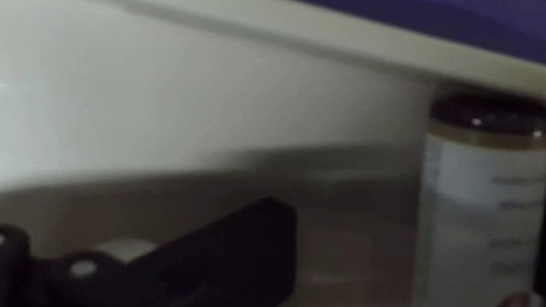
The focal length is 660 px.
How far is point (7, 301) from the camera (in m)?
0.099
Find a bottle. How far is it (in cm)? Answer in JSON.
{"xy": [493, 130], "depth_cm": 12.3}
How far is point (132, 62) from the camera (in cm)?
12.6
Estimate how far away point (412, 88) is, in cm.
13.9
